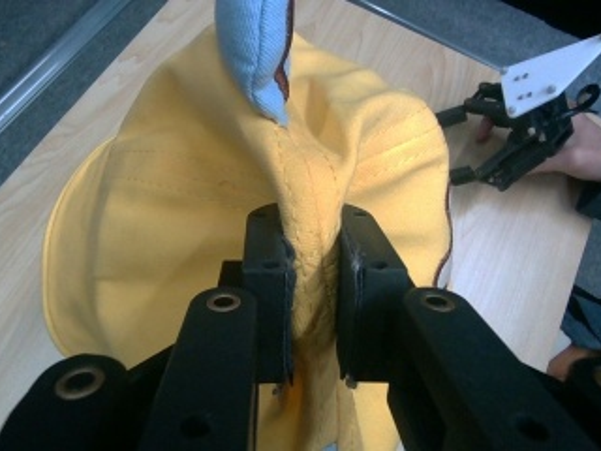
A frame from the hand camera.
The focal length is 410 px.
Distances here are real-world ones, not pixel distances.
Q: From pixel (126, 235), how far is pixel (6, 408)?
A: It's about 351mm.
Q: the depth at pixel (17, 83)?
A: It's roughly 1156mm from the lens.
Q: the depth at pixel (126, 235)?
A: Its depth is about 137mm.
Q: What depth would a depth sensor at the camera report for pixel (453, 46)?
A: Pixel (453, 46) sits about 1315mm away.
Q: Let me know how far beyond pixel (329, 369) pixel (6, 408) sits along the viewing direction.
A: About 265mm.
